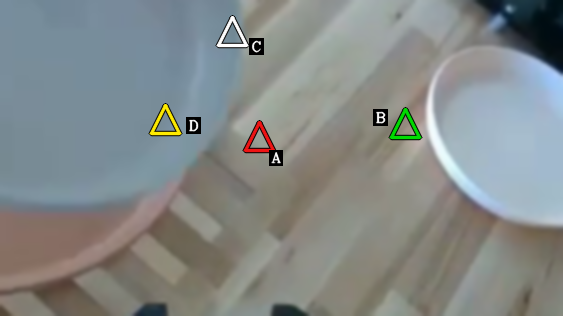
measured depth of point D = 21.0 cm
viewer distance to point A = 52.6 cm
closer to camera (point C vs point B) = Point C
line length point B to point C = 37.2 cm
